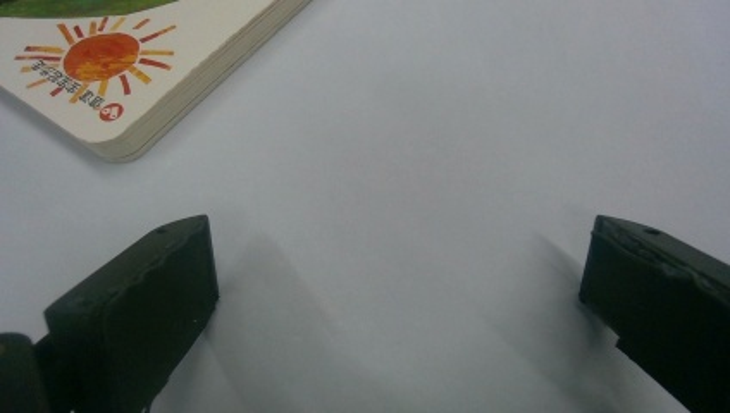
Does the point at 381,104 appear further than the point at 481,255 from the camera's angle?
Yes

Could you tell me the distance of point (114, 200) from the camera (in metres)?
0.11

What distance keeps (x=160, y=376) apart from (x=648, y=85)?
0.17 meters

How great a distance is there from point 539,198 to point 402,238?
4.3cm

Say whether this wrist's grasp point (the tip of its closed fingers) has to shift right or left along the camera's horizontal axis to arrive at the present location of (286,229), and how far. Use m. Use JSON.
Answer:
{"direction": "left", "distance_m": 0.030}

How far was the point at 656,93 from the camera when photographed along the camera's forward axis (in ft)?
0.42

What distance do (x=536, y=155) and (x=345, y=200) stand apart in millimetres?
61

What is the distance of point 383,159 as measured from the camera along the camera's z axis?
114mm

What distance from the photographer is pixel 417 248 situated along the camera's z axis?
0.333 ft

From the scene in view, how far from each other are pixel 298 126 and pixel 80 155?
0.07 m

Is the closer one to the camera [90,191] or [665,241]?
[665,241]

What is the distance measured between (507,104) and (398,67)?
39 mm

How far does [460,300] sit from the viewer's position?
0.313ft

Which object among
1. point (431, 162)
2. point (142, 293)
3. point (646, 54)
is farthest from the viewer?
point (646, 54)

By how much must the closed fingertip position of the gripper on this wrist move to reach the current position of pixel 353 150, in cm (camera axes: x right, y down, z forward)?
(-1.2, -2.4, 0.3)

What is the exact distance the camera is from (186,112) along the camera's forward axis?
122mm

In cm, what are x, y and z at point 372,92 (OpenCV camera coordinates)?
(0.3, -3.9, 12.7)

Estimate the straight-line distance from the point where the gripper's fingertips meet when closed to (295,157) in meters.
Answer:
0.04

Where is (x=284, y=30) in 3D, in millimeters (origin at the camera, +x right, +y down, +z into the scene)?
(-30, -66, 141)

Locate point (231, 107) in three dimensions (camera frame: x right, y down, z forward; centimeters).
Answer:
(-4.4, -3.3, 12.4)

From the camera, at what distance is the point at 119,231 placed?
0.10 m

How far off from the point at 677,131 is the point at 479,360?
10.0 cm

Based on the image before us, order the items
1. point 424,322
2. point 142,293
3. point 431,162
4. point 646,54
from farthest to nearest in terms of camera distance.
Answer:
point 646,54 → point 431,162 → point 424,322 → point 142,293

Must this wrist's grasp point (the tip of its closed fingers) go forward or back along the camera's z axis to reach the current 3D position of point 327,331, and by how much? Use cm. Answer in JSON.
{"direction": "back", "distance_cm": 2.1}

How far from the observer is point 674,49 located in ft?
0.45

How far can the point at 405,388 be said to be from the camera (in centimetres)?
8.6

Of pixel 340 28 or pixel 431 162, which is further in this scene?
pixel 340 28
